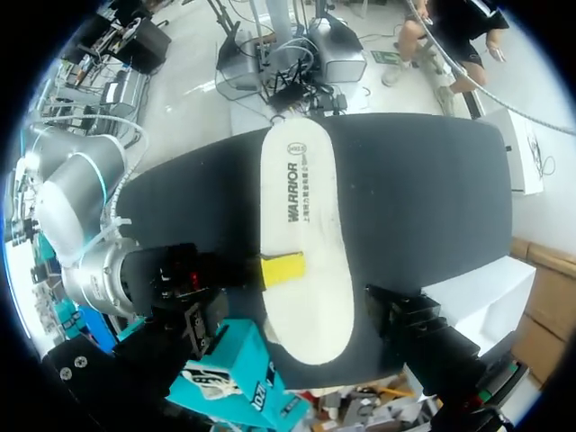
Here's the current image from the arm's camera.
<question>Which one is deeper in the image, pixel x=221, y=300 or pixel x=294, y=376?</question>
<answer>Pixel x=294, y=376</answer>
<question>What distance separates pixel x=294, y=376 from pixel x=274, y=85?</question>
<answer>1257 millimetres</answer>
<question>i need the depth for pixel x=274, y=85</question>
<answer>839 millimetres</answer>
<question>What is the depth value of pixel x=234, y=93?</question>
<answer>840 millimetres</answer>
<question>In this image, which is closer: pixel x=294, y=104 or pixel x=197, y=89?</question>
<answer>Pixel x=294, y=104</answer>
